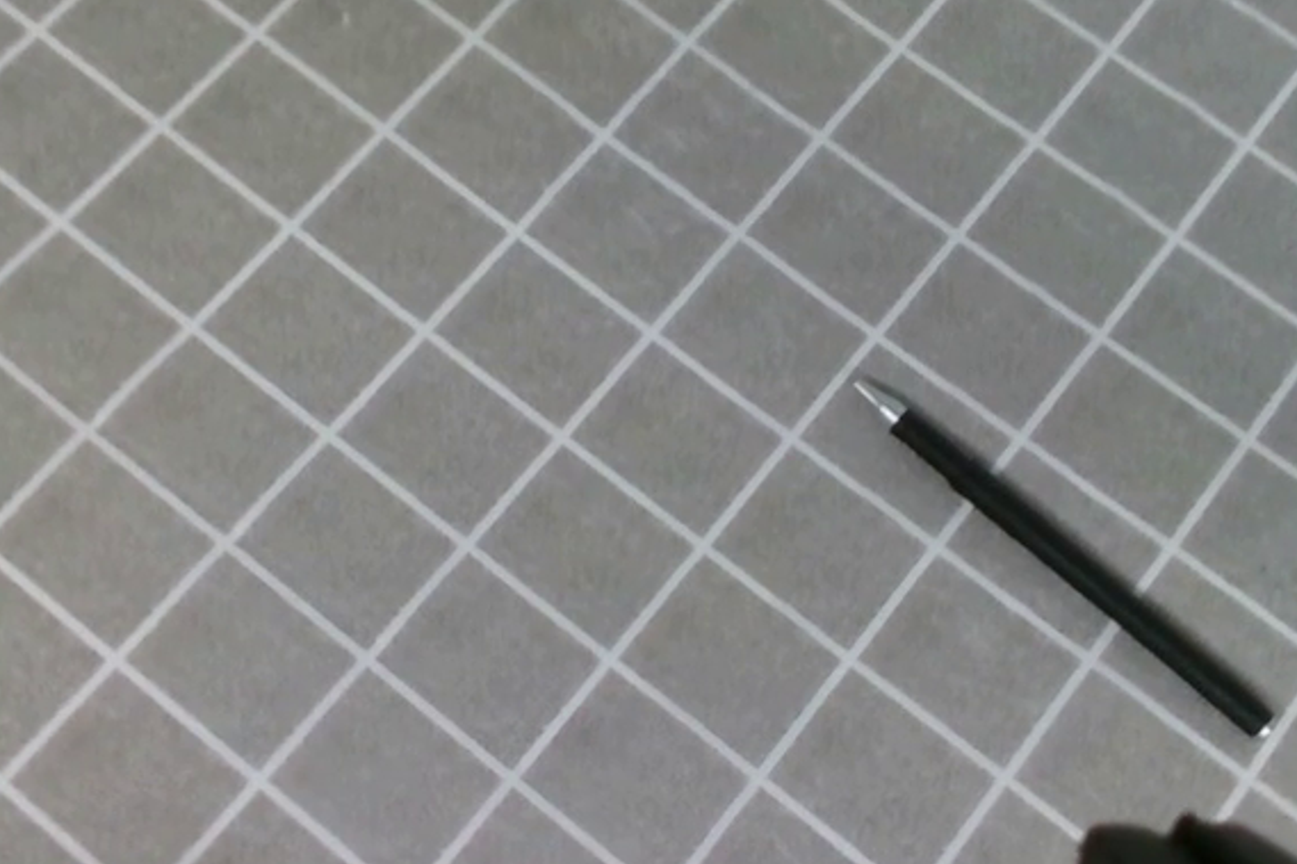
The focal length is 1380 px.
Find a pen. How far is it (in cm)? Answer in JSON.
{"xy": [974, 479], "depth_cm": 42.3}
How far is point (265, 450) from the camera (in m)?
0.412
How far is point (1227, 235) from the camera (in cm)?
45.9
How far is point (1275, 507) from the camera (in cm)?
43.3
